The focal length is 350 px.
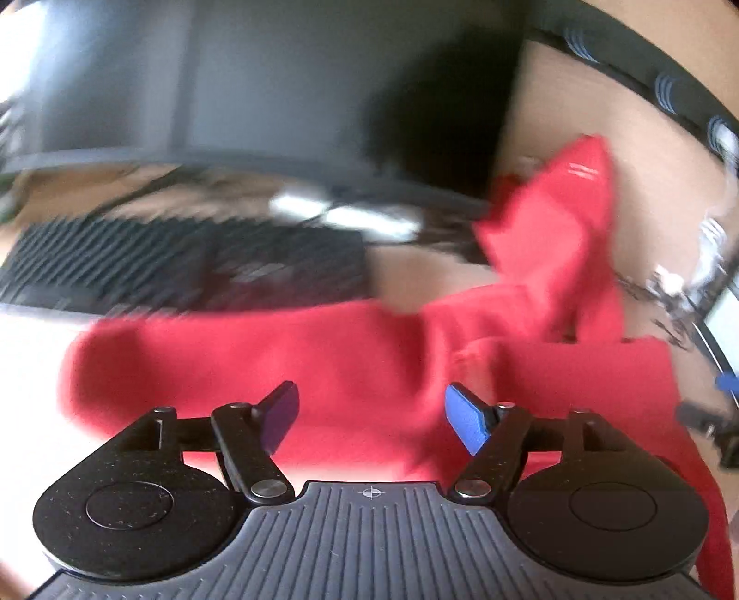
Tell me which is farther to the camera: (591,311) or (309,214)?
(309,214)

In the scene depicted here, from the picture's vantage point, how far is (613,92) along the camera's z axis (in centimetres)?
29.5

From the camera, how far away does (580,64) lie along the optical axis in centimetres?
28.6

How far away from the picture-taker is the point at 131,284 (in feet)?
0.775

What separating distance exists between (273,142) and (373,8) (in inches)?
6.00

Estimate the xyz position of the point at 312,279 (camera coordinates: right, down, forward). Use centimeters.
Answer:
(-4.5, -2.1, 27.7)

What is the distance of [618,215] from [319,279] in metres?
0.434

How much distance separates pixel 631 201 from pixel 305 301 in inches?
18.40

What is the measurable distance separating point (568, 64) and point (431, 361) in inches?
15.28

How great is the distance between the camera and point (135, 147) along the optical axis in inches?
10.55

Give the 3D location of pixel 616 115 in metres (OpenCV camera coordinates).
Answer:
(0.323, -0.247, 0.313)

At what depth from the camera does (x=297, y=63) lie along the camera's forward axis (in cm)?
23.8

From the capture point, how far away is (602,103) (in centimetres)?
30.9

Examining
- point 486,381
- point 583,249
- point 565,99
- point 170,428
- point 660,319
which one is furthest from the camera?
point 660,319

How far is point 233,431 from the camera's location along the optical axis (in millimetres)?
82

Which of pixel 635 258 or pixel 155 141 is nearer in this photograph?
pixel 155 141

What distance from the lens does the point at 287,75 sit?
24.5 centimetres

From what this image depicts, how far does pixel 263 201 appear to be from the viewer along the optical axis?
40.7cm

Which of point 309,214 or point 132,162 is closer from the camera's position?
point 132,162

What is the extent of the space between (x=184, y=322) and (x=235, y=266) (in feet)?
0.251

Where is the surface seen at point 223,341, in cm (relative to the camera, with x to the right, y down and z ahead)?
(-9.3, 2.3, 20.7)

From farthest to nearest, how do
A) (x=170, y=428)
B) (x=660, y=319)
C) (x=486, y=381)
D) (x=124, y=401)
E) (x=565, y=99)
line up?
(x=660, y=319) → (x=565, y=99) → (x=486, y=381) → (x=124, y=401) → (x=170, y=428)

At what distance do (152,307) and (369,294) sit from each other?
17.6 cm
